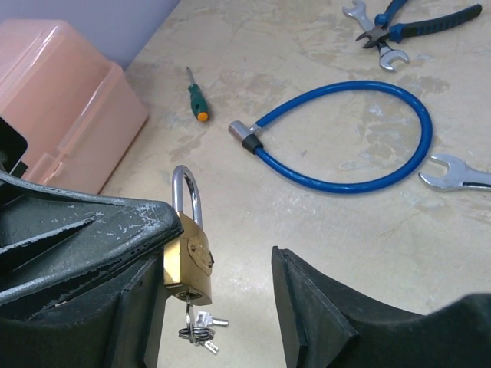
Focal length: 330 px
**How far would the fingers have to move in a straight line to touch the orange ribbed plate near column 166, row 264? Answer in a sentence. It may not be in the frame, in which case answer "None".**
None

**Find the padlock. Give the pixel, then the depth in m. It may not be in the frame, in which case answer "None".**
column 188, row 257, 0.134 meters

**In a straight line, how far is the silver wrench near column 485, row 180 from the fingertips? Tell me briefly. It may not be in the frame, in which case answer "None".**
Approximately 0.334 meters.

